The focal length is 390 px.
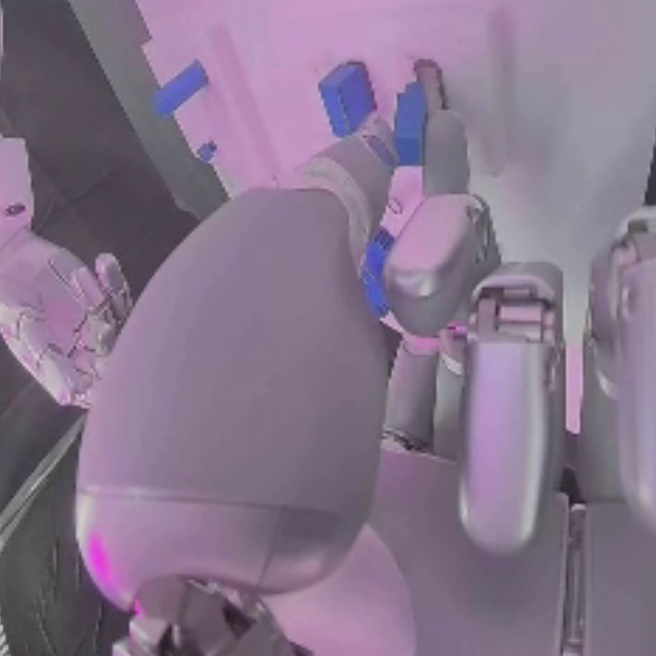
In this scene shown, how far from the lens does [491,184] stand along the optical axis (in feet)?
0.460

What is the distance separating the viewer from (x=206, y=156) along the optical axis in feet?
1.015

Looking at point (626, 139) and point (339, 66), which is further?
point (339, 66)

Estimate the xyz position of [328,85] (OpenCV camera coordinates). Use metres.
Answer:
(-0.001, -0.075, 0.135)

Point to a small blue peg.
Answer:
[406, 128]

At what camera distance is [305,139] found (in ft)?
0.728

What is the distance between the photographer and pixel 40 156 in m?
0.853

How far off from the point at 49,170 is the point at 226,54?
1019 millimetres

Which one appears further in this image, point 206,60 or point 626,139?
point 206,60

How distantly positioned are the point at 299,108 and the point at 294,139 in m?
0.031

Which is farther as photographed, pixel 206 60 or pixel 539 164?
pixel 206 60

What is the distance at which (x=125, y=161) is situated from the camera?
108.1 centimetres

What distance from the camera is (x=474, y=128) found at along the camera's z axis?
119 mm

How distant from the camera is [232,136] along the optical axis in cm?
27.0

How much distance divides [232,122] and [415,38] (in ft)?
0.593

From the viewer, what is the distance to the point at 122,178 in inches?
43.07

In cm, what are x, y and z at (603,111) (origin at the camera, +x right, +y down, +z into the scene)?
(8.3, -4.9, 8.6)

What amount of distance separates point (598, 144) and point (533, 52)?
3.2 centimetres
